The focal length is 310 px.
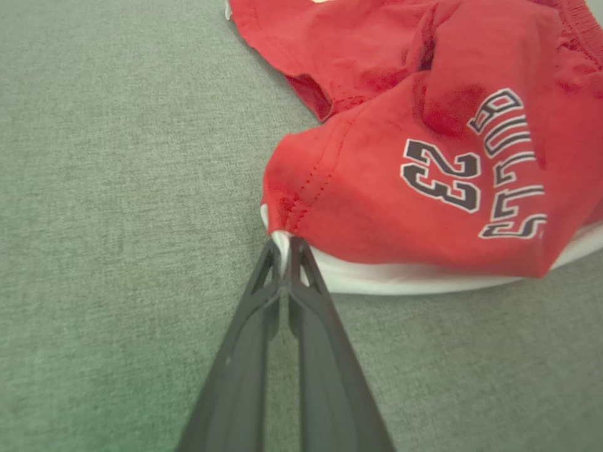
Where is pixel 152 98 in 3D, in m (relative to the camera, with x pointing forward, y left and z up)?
(0.158, 0.079, 0.068)

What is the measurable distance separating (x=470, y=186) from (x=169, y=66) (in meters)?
0.175

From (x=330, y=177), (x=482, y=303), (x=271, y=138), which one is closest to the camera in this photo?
(x=330, y=177)

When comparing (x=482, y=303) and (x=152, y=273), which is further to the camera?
(x=482, y=303)

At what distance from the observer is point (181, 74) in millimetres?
174

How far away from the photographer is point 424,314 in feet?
0.401

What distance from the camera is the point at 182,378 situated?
94mm

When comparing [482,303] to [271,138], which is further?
[271,138]

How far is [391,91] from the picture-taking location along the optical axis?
15.5 cm

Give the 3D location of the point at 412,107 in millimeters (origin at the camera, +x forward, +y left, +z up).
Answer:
(155, -54, 59)

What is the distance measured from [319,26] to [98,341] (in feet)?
0.767

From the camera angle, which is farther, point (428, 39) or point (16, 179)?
point (428, 39)

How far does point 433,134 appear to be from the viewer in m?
0.148

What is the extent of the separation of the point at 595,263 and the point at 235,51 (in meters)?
0.238

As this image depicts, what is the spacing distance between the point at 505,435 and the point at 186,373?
11.6cm

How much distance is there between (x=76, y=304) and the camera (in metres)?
0.098

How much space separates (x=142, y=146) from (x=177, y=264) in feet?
0.211

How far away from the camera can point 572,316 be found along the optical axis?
0.138 meters

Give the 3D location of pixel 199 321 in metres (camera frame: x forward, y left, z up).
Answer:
(0.103, 0.036, -0.034)

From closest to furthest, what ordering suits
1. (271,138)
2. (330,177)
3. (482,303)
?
1. (330,177)
2. (482,303)
3. (271,138)

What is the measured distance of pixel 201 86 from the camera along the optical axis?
0.170m

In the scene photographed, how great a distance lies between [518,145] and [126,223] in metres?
0.157

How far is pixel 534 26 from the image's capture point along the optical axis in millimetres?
154
